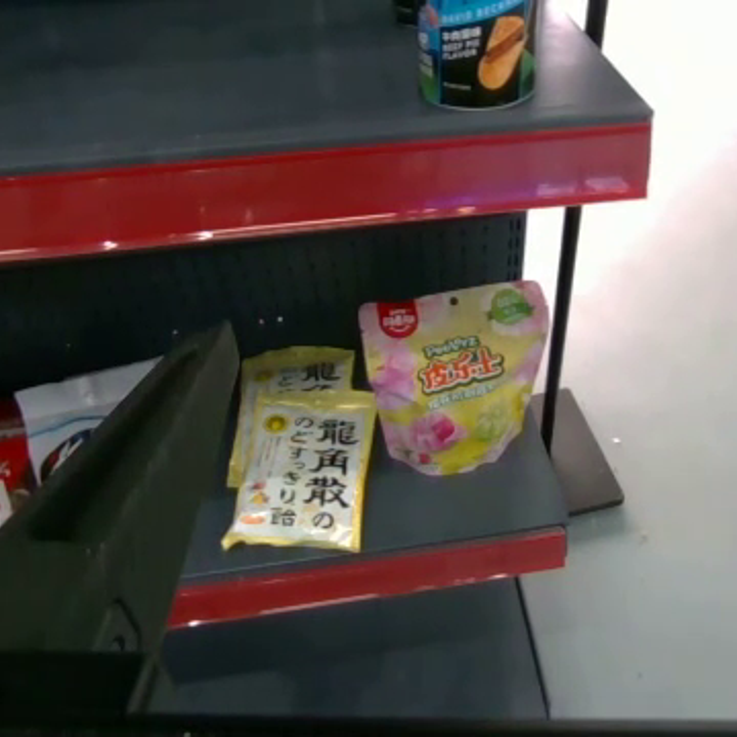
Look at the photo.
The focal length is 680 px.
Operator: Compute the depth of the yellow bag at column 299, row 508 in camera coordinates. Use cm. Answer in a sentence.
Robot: The estimated depth of the yellow bag at column 299, row 508 from the camera is 66.6 centimeters.
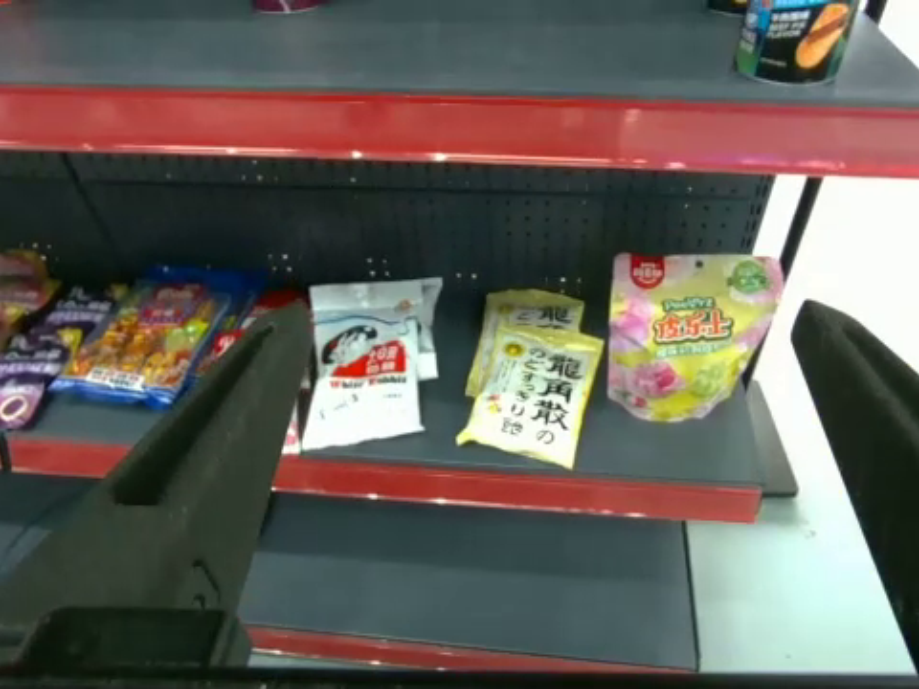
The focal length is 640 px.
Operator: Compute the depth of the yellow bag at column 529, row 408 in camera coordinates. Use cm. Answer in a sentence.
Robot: The estimated depth of the yellow bag at column 529, row 408 from the camera is 73.5 centimeters.
